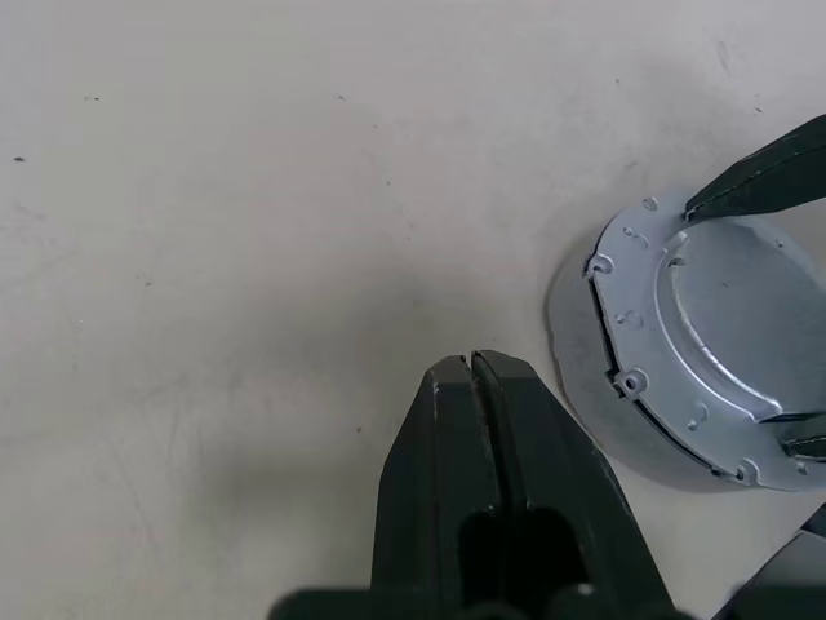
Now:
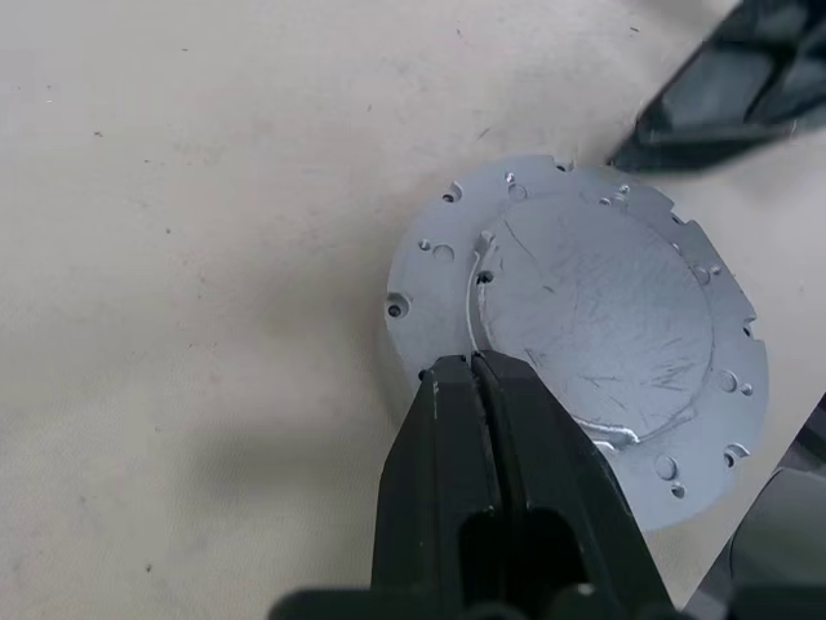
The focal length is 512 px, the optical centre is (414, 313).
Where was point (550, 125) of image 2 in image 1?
[683, 170]
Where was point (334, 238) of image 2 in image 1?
[514, 216]
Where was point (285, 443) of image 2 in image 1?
hidden
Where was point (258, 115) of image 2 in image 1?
[466, 108]
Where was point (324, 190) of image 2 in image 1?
[510, 178]
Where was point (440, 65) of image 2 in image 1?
[604, 102]
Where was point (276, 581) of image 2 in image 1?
hidden
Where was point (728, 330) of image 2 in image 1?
out of view
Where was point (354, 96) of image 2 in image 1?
[537, 111]
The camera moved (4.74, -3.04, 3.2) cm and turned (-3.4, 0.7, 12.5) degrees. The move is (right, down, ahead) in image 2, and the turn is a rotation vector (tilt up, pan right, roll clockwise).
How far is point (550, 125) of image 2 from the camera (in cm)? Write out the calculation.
Match in image 1: (683, 170)
Lens distortion: small
With the camera's turn undone = (683, 170) rotated by (3.4, -0.7, -12.5) degrees = (640, 82)
Disparity in x = 640 - 550 = 90 px
Pixels from centre = 640 - 414 = 226 px
Depth = (focal length × move right - pixels from centre × move ahead) / disparity = (512 × 4.74 - 226 × 3.2) / 90 = (2426.88 - 723.2) / 90 = 1703.68 / 90 = 18.9 cm
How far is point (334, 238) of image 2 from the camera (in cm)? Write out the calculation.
Match in image 1: (514, 216)
Lens distortion: small
With the camera's turn undone = (514, 216) rotated by (3.4, -0.7, -12.5) degrees = (482, 166)
Disparity in x = 482 - 334 = 148 px
Pixels from centre = 482 - 414 = 68 px
Depth = (focal length × move right - pixels from centre × move ahead) / disparity = (512 × 4.74 - 68 × 3.2) / 148 = (2426.88 - 217.6) / 148 = 2209.28 / 148 = 14.9 cm
